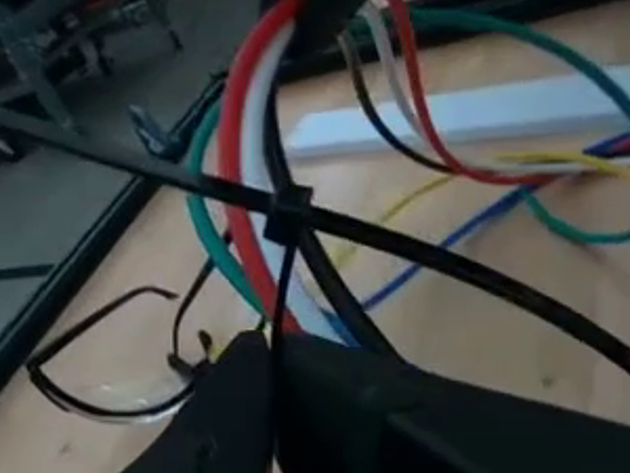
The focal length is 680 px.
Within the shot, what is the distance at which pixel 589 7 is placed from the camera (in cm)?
52.8

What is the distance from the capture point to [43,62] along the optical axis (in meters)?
3.381

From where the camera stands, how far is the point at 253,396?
0.259ft

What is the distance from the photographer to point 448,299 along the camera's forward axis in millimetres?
340

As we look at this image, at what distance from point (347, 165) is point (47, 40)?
3.598 m

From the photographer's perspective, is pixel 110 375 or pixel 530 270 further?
pixel 110 375

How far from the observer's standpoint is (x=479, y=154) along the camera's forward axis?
428 millimetres

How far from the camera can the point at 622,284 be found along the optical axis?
12.19 inches

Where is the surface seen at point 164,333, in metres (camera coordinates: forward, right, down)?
(0.402, -0.091, 0.058)

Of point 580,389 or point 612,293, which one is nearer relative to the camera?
point 580,389

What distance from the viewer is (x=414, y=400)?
0.231 ft

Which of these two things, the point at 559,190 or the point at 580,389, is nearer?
the point at 580,389

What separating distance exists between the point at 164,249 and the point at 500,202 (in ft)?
0.767

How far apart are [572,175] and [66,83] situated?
13.834 ft

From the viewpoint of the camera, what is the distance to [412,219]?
0.401 m

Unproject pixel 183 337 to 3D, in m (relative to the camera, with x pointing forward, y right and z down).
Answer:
(0.387, -0.077, 0.058)

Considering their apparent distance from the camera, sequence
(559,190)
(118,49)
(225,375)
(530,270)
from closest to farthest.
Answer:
(225,375) → (530,270) → (559,190) → (118,49)

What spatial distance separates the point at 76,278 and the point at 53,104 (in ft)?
10.386

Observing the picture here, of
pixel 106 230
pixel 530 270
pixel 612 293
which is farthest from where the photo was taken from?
pixel 106 230

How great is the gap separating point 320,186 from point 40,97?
3244 mm

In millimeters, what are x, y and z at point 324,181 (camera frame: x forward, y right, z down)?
(473, 5, -37)

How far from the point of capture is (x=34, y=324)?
0.450 meters

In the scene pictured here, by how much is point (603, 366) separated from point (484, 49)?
1.055ft
